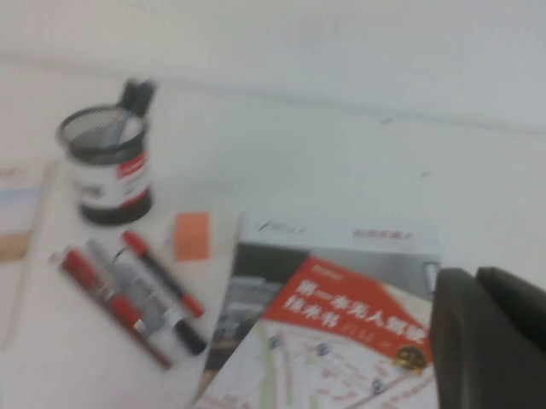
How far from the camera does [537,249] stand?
561mm

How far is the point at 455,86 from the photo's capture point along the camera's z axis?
0.758m

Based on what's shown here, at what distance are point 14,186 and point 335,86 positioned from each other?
1.562 ft

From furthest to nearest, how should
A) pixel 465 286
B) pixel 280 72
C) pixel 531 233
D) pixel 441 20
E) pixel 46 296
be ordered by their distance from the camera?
1. pixel 280 72
2. pixel 441 20
3. pixel 531 233
4. pixel 46 296
5. pixel 465 286

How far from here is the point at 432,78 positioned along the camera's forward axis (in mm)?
759

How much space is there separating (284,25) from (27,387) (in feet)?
1.919

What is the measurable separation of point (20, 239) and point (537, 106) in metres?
0.708

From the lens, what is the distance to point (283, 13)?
75.4 centimetres

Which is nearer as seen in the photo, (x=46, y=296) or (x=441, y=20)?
(x=46, y=296)

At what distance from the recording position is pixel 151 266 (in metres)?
0.520

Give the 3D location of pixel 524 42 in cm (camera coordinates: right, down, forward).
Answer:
(34.7, -22.7, 69.8)

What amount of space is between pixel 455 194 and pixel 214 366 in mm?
375

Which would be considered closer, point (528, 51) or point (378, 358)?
point (378, 358)

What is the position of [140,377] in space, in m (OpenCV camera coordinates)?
(-0.104, 0.138, 0.427)

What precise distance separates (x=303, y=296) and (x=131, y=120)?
26.8 centimetres

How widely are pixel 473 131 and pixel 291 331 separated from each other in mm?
480

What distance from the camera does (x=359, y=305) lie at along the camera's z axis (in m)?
0.469

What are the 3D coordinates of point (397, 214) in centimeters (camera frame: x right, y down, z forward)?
(15.4, 0.5, 60.5)

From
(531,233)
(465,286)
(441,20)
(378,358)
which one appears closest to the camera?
(465,286)

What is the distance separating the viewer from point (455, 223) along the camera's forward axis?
1.947 ft

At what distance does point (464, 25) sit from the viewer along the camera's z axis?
70.2cm

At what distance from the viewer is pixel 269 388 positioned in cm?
40.2

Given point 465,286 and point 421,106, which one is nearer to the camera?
point 465,286
